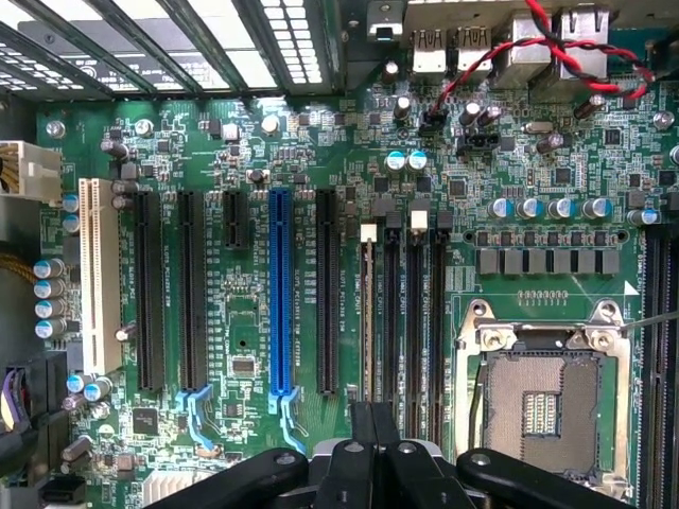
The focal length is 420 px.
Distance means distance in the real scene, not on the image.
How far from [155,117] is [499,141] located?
0.501 ft

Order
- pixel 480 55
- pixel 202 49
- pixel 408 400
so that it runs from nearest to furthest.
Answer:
pixel 202 49 < pixel 480 55 < pixel 408 400

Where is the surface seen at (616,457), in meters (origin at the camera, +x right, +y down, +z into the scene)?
(0.124, 0.089, 0.185)

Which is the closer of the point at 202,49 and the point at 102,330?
the point at 202,49

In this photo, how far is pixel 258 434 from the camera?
0.194 meters

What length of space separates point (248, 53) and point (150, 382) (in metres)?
0.144

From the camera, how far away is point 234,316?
0.192 meters

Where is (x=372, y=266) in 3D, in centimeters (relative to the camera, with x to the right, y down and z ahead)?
(1.5, 0.3, 18.5)

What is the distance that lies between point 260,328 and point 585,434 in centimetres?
15.4

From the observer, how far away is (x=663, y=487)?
0.184 meters

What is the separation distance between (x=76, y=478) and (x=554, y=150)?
0.267 m

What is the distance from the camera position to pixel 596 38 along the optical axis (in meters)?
0.150

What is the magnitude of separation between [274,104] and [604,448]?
0.214 metres

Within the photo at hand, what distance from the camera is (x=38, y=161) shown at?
0.177m

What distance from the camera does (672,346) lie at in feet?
0.596

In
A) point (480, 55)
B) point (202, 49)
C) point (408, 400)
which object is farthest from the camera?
point (408, 400)

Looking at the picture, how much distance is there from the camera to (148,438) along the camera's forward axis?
0.196 m

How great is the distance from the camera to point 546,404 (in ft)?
0.610

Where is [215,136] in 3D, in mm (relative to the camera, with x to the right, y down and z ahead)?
(-56, -56, 188)

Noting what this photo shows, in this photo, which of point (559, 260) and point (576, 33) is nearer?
point (576, 33)

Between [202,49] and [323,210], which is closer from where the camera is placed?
[202,49]

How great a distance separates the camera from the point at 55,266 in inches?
7.47

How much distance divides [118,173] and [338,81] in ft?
0.355
